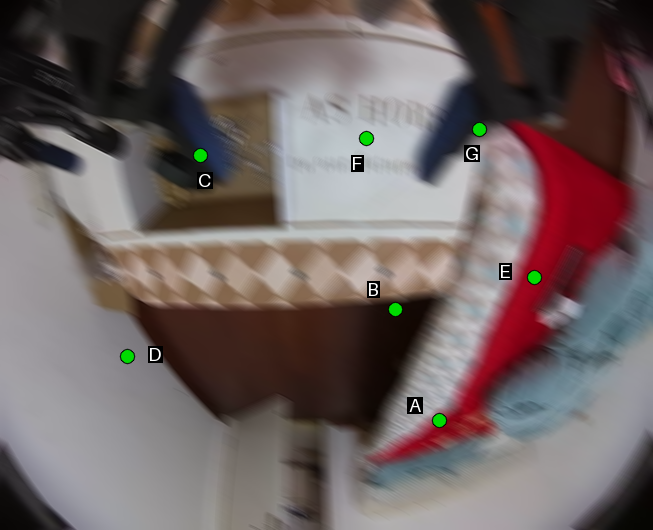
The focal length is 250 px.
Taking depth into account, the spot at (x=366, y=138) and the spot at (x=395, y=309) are 0.908 meters apart.
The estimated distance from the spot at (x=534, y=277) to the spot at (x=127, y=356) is 1.464 meters.
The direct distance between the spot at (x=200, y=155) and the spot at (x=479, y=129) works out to 0.105 meters.
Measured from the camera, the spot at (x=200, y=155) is 0.087 meters away.
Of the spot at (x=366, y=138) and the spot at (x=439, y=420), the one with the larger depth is the spot at (x=439, y=420).
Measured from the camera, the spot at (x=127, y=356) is 0.844 meters away.
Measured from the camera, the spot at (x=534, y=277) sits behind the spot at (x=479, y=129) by 0.241 meters.
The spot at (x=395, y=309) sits 1.039 meters from the camera.
